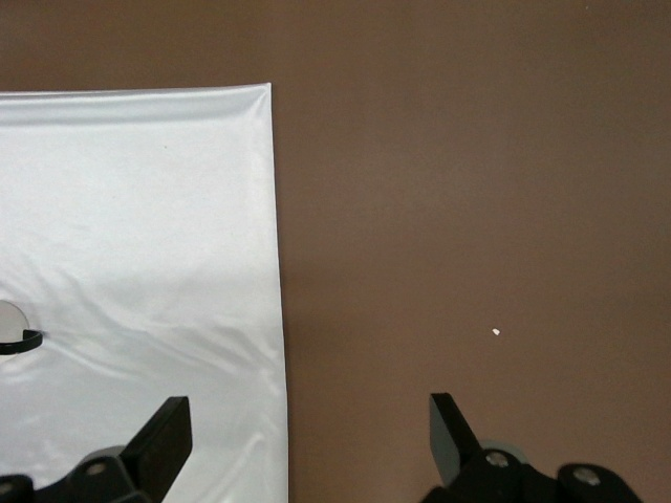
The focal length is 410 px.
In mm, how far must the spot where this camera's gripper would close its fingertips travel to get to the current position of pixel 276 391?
449

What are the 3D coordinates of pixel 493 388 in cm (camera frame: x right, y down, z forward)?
(22.5, 19.6, 58.5)

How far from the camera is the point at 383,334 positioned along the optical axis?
57.9cm

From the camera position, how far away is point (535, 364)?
1.908 ft

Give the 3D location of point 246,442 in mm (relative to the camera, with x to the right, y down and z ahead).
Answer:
(-133, 277, 589)

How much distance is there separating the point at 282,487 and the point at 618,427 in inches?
19.67

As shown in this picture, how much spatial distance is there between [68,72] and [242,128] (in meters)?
0.252

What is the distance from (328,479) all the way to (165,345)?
1.017ft

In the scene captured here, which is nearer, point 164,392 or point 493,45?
point 493,45

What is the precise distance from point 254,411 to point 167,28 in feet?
1.801

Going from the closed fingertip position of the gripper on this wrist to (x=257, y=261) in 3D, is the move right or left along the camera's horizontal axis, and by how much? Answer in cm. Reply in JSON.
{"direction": "left", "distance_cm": 10.2}

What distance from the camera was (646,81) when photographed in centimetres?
55.1

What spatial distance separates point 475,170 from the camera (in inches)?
22.12

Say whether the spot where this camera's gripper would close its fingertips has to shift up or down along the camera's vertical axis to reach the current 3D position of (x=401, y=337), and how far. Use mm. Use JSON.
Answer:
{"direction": "down", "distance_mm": 61}

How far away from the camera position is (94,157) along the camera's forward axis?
56.1 centimetres

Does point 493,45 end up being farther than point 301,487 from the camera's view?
No

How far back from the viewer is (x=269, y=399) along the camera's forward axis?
0.584 meters

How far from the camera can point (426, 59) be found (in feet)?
1.809

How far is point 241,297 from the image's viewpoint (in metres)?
0.574

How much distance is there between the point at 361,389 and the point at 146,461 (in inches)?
19.61

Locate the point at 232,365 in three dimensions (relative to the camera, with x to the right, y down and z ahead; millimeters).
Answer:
(-152, 161, 581)

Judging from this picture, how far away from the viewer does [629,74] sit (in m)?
0.551

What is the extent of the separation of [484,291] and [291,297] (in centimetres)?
27.3

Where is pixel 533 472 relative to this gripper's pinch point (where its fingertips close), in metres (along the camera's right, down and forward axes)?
(0.062, -0.002, -0.059)
